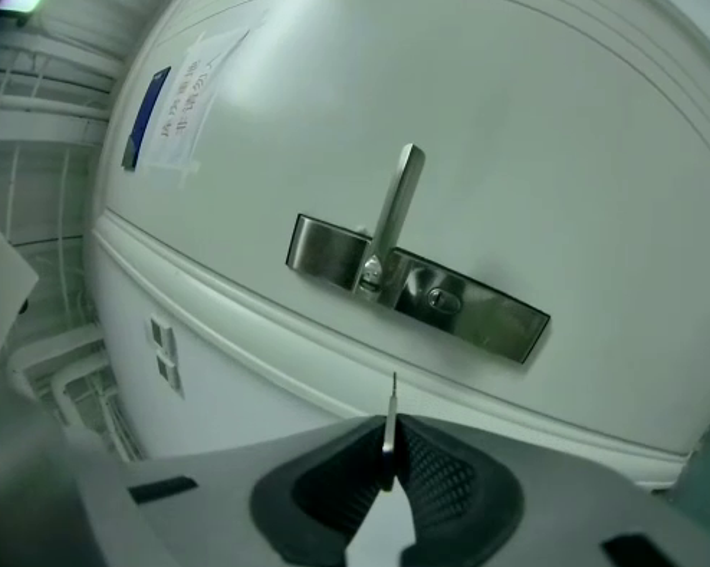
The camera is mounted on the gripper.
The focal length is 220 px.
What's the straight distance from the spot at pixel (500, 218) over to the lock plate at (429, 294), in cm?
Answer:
Straight line: 11.7 cm.
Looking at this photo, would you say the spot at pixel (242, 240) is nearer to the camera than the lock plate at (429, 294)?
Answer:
No
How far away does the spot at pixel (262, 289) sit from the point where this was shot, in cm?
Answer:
It's about 31.7 cm away.
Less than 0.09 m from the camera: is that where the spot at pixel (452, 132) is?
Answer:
No
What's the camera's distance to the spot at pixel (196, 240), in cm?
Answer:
Looks like 35.6 cm.
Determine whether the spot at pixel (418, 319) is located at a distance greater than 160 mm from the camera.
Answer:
Yes
